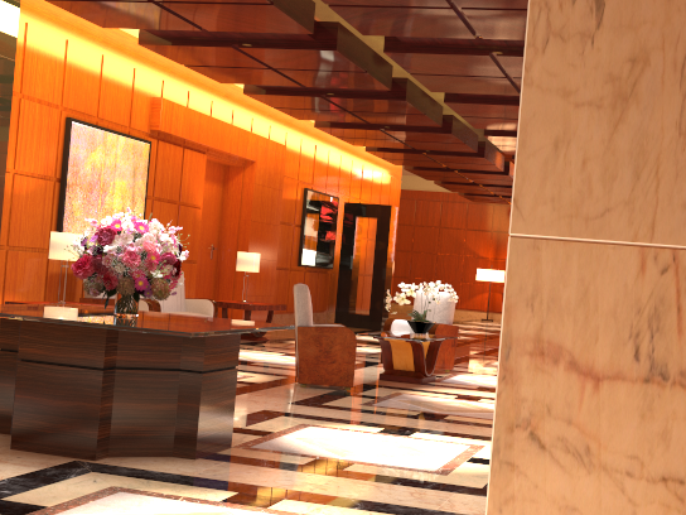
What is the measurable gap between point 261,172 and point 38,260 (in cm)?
623

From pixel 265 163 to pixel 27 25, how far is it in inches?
266

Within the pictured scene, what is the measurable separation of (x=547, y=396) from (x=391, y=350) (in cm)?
1038

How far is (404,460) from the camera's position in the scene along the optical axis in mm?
6831

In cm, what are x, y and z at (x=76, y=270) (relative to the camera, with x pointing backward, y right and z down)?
(-654, -154, 8)

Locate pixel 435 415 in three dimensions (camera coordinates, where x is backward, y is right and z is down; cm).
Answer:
(-915, 76, 130)

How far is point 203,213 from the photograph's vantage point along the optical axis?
684 inches

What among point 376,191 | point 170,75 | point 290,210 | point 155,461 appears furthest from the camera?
point 376,191

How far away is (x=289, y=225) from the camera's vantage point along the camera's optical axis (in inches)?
790

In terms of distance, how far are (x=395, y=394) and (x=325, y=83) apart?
4.25 metres

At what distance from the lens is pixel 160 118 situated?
48.0 feet

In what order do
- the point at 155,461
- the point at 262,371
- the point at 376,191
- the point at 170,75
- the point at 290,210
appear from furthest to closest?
the point at 376,191 > the point at 290,210 > the point at 170,75 > the point at 262,371 > the point at 155,461

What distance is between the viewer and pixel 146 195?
14.6 metres

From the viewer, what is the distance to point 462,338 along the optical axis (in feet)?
70.7

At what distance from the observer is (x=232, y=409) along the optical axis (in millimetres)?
6750

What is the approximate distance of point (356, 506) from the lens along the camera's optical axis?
17.6 feet

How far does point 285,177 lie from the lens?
19.7m

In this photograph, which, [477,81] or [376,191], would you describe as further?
[376,191]

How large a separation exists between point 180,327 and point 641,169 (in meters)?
4.83

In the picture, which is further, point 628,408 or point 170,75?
point 170,75

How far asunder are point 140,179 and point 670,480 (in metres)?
13.4

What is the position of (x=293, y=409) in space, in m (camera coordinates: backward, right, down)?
(-8.82, -0.39, 1.20)

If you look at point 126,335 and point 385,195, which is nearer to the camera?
point 126,335
